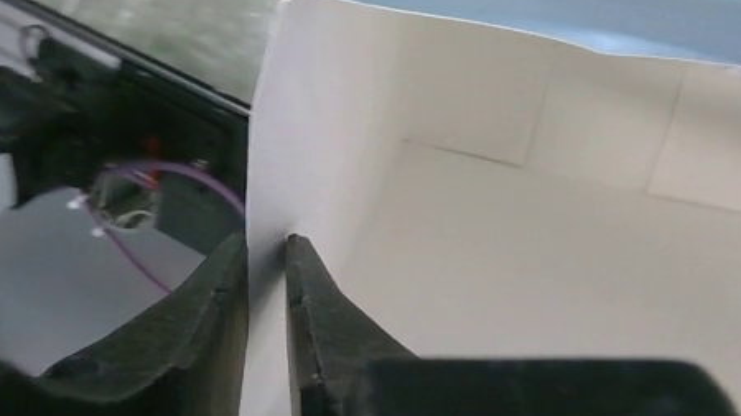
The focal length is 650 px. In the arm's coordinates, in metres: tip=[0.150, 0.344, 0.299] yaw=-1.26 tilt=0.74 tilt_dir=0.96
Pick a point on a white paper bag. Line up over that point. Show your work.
White paper bag: pixel (531, 160)
Spot straight below the gripper: (265, 253)
Error right in the image ≈ 0.015 m
Error up in the image ≈ -0.048 m, after correcting for the viewing angle (in raw pixels, the point is above the landing spot)
Image right, in the arm's axes = (cos(yaw), sin(yaw)) = (cos(-1.26), sin(-1.26)) = (0.306, -0.952)
Image up, in the arm's axes = (-sin(yaw), cos(yaw)) = (0.952, 0.306)
Move = error right × image right + error up × image up = 0.015 × (0.306, -0.952) + (-0.048) × (0.952, 0.306) = (-0.041, -0.029) m
Goal = tip + move = (0.150, 0.344) + (-0.041, -0.029) = (0.109, 0.315) m
Length of the move = √((-0.041)² + (-0.029)²) = 0.050 m
Lined up to begin with (within 0.02 m)? 0.050 ≥ 0.02, so no
